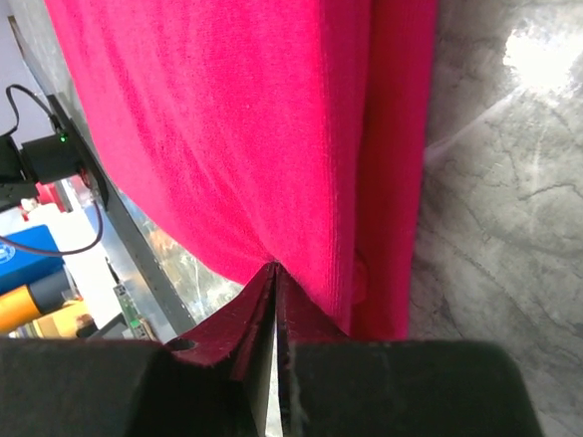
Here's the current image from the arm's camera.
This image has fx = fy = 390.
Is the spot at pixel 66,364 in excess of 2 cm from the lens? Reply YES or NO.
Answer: YES.
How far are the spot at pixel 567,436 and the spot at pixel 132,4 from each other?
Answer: 18.0 cm.
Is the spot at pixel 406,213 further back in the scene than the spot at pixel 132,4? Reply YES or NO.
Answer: NO.
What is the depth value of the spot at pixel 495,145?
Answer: 7.5 cm.
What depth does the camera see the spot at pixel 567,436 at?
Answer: 8.7 cm.
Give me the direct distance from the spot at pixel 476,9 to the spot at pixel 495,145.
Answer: 2.4 cm.
